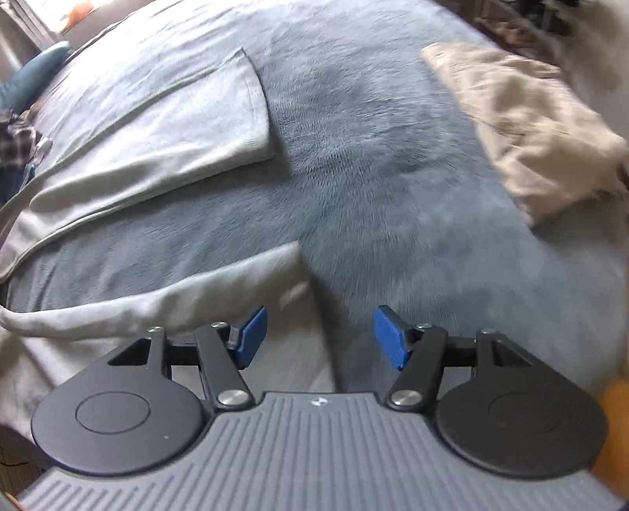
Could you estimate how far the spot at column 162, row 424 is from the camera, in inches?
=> The estimated depth of the spot at column 162, row 424 from the camera is 1.8 in.
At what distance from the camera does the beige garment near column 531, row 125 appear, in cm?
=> In this image, the depth of the beige garment near column 531, row 125 is roughly 18.7 cm.
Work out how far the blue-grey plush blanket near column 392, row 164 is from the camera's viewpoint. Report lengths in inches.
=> Looking through the camera, the blue-grey plush blanket near column 392, row 164 is about 8.3 in away.
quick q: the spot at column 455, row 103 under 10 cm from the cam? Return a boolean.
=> false
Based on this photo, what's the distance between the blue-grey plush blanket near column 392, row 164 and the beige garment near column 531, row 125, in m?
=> A string stretched from the blue-grey plush blanket near column 392, row 164 to the beige garment near column 531, row 125 would measure 0.136 m.
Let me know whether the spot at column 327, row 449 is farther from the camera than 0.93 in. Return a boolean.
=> true
